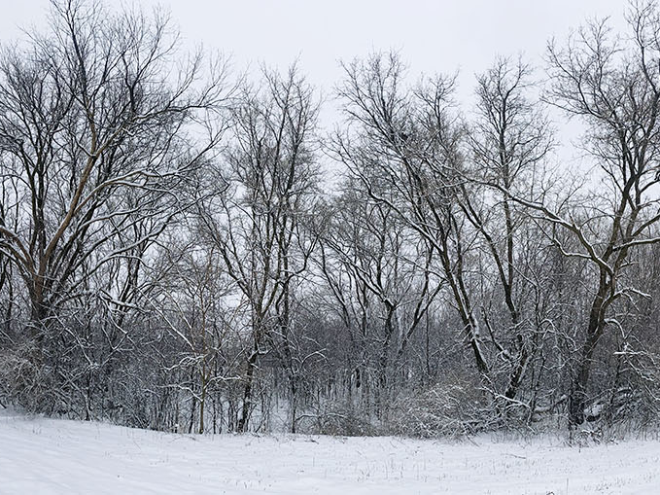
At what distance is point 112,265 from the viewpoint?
81.6ft

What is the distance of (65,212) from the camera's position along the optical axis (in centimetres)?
2165

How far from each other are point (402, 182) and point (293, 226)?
5268mm

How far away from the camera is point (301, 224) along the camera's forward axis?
1002 inches

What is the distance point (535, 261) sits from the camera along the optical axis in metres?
19.6

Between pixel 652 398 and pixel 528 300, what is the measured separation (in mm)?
4177

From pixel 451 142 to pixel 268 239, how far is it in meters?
7.47

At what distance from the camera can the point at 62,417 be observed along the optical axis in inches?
741

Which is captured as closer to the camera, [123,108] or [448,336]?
[123,108]

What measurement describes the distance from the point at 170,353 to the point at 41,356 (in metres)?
3.21

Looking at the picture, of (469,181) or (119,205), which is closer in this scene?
(469,181)

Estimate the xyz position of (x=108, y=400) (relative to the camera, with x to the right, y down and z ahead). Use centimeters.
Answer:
(-597, 419, 2060)

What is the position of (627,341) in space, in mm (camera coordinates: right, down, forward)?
(7983, 2536, 18440)

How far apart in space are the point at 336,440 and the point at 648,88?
38.6 ft

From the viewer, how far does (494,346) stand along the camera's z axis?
64.4 ft

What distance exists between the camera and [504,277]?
19876 mm

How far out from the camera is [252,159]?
79.9ft

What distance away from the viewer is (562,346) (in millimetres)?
18539

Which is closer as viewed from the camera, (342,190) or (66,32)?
(66,32)

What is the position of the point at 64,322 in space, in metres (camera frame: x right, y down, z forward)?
(-6.71, 1.92, 19.43)

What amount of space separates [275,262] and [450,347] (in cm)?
666
